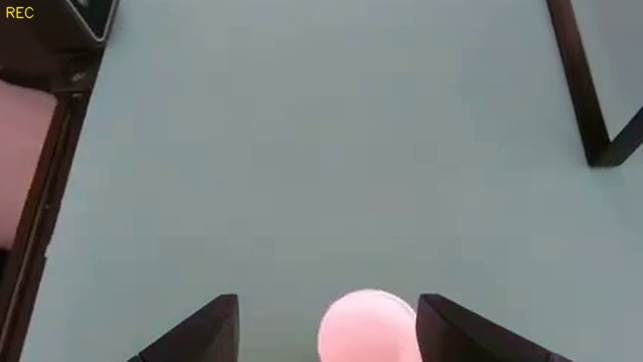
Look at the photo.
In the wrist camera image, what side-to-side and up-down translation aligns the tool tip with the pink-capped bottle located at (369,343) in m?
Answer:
right: 0.007 metres, down: 0.007 metres
